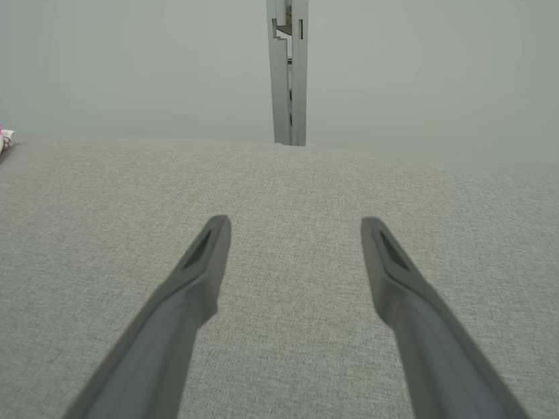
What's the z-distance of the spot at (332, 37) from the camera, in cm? 62.7 cm
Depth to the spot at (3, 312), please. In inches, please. 9.1 in
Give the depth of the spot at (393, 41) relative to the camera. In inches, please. 24.0 in
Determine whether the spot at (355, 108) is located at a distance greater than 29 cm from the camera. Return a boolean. true
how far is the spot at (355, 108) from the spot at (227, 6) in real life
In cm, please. 32.8 cm
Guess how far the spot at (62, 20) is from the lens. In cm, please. 71.1 cm
